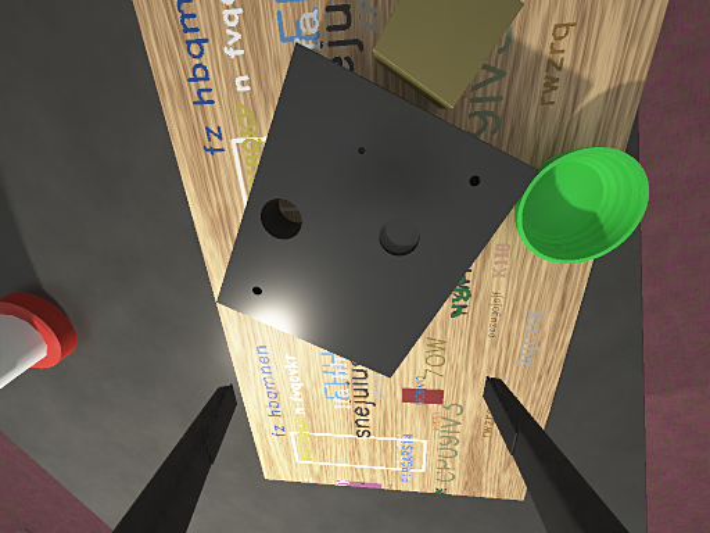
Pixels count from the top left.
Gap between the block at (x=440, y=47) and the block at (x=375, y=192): 0.7 cm
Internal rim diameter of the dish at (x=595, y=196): 7.5 cm
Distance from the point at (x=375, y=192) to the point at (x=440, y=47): 8.7 cm
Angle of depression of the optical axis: 64 deg
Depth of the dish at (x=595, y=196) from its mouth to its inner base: 2.8 cm
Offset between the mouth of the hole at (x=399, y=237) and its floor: 0.5 cm
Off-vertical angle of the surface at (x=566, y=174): 90 deg
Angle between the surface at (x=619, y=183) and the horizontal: 66 deg
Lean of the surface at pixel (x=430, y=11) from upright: 90 deg
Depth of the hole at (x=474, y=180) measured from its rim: 1.2 cm
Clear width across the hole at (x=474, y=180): 0.7 cm
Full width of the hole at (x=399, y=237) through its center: 2.9 cm
